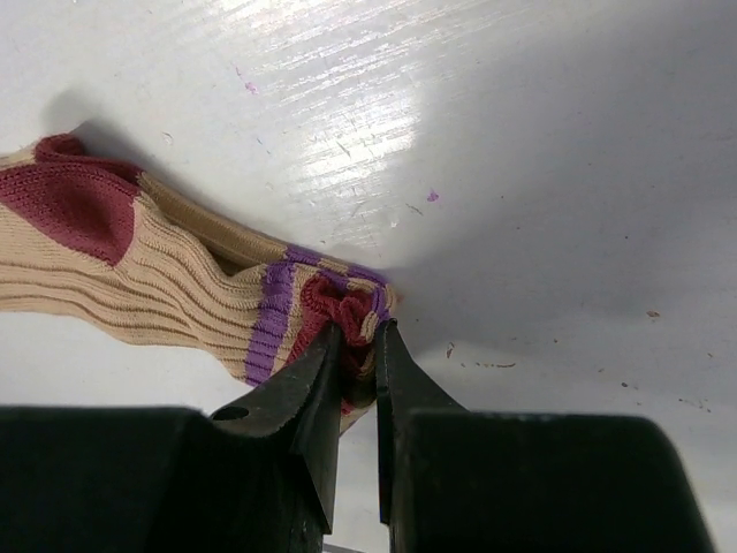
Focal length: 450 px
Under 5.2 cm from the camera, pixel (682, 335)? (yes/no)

no

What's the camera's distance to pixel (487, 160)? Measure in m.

0.108

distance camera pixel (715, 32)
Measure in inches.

3.1

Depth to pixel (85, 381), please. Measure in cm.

29.4

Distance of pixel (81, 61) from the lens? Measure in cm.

12.7

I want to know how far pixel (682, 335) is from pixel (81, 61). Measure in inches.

7.3

